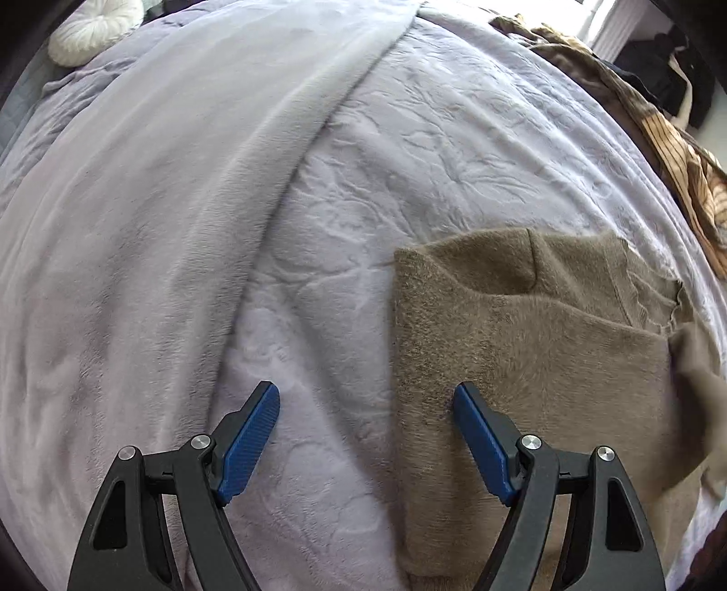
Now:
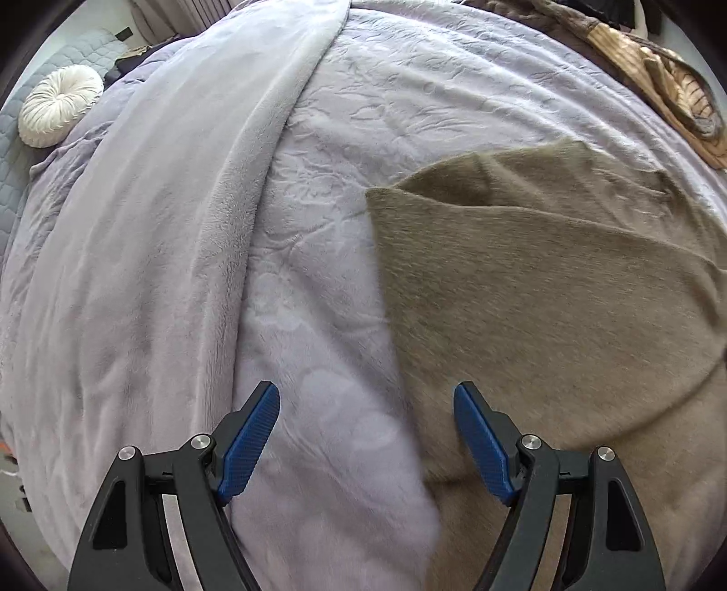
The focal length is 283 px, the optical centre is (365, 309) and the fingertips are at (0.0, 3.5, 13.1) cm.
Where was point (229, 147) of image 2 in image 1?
[251, 130]
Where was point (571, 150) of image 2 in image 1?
[613, 249]
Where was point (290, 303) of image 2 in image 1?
[285, 355]
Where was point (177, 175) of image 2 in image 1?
[183, 143]
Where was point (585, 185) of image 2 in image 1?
[617, 289]
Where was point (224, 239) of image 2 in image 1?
[221, 255]
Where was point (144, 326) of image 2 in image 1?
[103, 325]
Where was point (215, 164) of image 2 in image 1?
[230, 146]
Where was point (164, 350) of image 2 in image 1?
[122, 366]
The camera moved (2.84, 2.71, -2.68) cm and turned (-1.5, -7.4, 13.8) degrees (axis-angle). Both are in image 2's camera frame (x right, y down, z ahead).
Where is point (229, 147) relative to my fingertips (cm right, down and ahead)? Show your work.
Same point in image 1: (251, 130)
Lens distortion: too large to triangulate
Estimated depth ≈ 18.5 cm
Right of the camera ≈ -11.2 cm
Down from the camera ≈ -13.3 cm
Offset = (right, down, depth) - fingertips = (-11.2, -13.3, 18.5) - (0.0, 3.5, 13.1) = (-11.2, -16.8, 5.4) cm
Between the fingers? no
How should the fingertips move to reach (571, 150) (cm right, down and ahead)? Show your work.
Same point in image 1: (613, 249)
Lens distortion: too large to triangulate
Estimated depth ≈ 14.5 cm
Right of the camera ≈ 15.7 cm
Down from the camera ≈ -12.1 cm
Offset = (right, down, depth) - fingertips = (15.7, -12.1, 14.5) - (0.0, 3.5, 13.1) = (15.7, -15.6, 1.4) cm
Between the fingers? no
